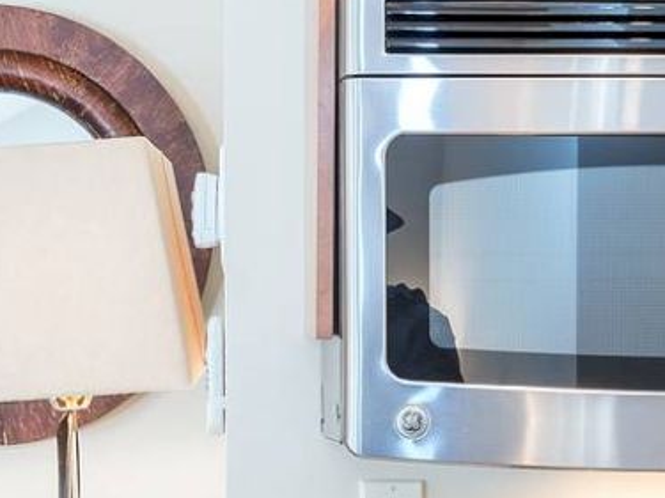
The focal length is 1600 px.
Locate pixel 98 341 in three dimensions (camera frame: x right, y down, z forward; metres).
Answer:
(-0.25, 0.10, 1.74)

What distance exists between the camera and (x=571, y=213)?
4.48ft

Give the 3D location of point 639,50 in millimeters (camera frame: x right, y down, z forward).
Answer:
(267, -172, 1389)

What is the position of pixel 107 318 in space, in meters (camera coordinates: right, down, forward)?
(-0.24, 0.08, 1.74)

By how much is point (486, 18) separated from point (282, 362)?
466 mm

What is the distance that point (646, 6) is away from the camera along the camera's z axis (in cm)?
139

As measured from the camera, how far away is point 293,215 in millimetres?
1687

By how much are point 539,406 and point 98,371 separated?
0.58m

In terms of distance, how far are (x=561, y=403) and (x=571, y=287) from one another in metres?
0.10

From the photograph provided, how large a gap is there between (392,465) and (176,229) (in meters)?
0.37

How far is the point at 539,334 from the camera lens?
1.36 m

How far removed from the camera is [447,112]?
1.38 meters

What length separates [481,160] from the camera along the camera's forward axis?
1.37m

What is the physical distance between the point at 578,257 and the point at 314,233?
0.26m

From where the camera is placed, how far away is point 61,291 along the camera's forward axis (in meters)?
1.73

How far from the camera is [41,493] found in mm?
2850

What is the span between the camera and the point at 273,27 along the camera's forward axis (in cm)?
169
